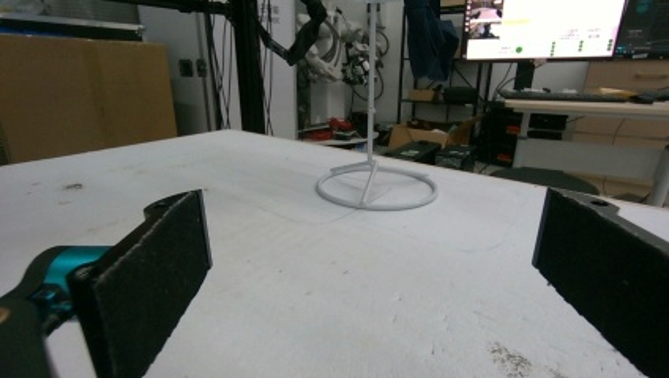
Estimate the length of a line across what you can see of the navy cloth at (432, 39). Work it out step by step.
Real size: about 4.0 cm
Endpoints: (407, 42), (457, 37)
Size in pixels = sqrt((457 - 407)^2 + (42 - 37)^2) = 50 px
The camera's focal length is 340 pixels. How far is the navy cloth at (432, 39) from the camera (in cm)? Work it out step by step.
Distance from the camera = focal length * real size / size in pixels = 340 * 4.0 / 50 = 27.2 cm
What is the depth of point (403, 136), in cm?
276.1
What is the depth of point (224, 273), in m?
0.233
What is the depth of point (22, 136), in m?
1.497
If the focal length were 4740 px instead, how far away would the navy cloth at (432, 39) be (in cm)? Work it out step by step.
Distance from the camera = focal length * real size / size in pixels = 4740 * 4.0 / 50 = 379.2 cm
